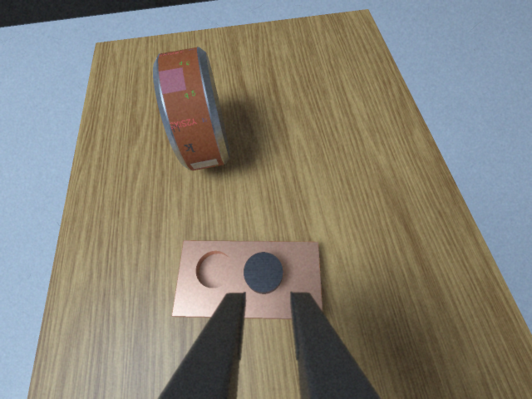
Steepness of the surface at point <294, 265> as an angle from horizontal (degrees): 0
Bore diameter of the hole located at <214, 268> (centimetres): 2.5
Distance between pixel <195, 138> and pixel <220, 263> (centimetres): 8.9
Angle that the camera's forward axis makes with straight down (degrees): 25
